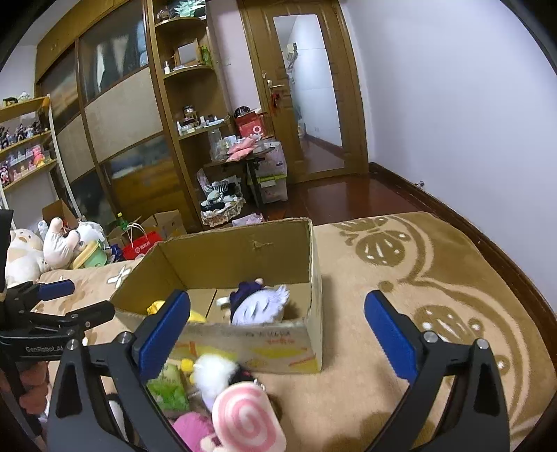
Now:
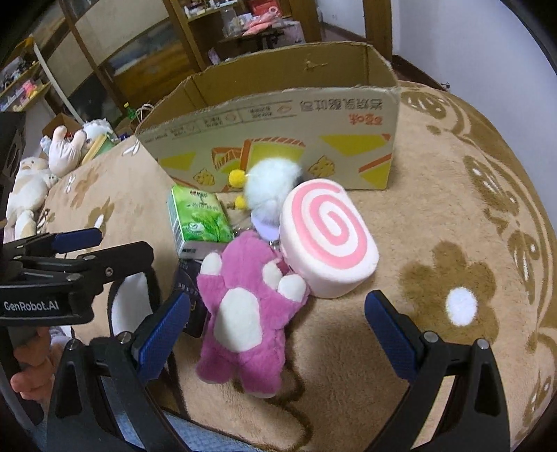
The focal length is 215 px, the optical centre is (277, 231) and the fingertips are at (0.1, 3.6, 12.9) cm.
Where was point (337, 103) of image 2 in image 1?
[250, 334]
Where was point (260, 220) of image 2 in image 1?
[205, 399]
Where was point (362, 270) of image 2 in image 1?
out of view
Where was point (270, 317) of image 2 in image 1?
out of view
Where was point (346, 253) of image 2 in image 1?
[255, 444]
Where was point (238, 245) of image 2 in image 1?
[183, 424]
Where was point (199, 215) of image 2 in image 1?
[159, 388]
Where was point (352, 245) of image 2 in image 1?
[261, 439]
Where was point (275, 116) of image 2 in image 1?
[206, 335]
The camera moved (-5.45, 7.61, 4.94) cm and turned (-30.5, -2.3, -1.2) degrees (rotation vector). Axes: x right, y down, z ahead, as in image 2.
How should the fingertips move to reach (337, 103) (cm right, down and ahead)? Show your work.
Same point in image 1: (250, 334)
Lens distortion: too large to triangulate
Estimated depth ≈ 12.1 cm
Right of the camera ≈ 4.0 cm
Down from the camera ≈ -8.5 cm
Offset = (right, down, depth) − fingertips = (4.0, -8.5, 12.1) − (0.1, 3.6, 12.9) = (3.9, -12.1, -0.8) cm
Is that point where the fingertips would close? no
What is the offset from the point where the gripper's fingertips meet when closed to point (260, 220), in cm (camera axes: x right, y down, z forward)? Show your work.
Same point in image 1: (205, 399)
Lens distortion: too large to triangulate
Estimated depth ≈ 18.8 cm
Right of the camera = (x − centre x) × depth ÷ focal length = (260 − 277) × 18.8 ÷ 215 = -1.5 cm
Down from the camera = (y − centre y) × depth ÷ focal length = (220 − 231) × 18.8 ÷ 215 = -1.0 cm
Offset = (right, down, depth) − fingertips = (-1.5, -1.0, 18.8) − (0.1, 3.6, 12.9) = (-1.6, -4.6, 5.9) cm
Is that point where the fingertips would close? no
